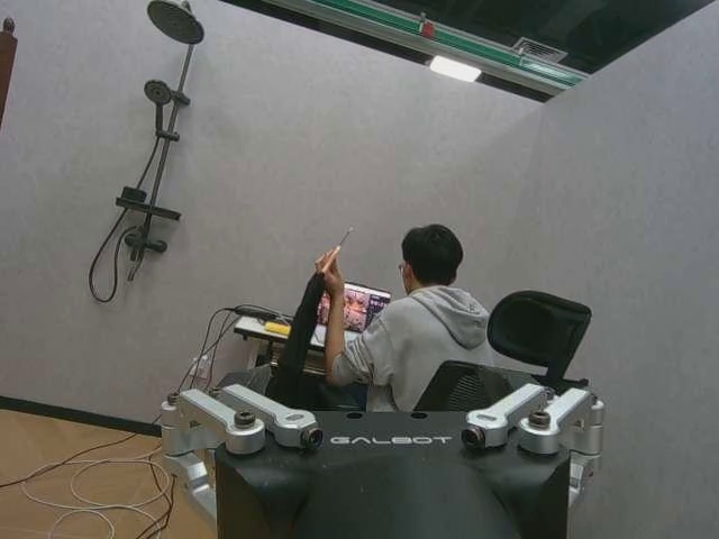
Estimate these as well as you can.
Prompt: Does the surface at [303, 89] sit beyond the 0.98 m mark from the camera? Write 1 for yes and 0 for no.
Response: 1

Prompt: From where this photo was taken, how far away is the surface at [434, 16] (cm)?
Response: 431.4 cm

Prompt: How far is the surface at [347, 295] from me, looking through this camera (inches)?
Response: 82.7 in

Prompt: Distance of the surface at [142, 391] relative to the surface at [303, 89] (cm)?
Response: 172.3 cm

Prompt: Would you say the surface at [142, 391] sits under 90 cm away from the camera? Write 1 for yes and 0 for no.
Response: 0

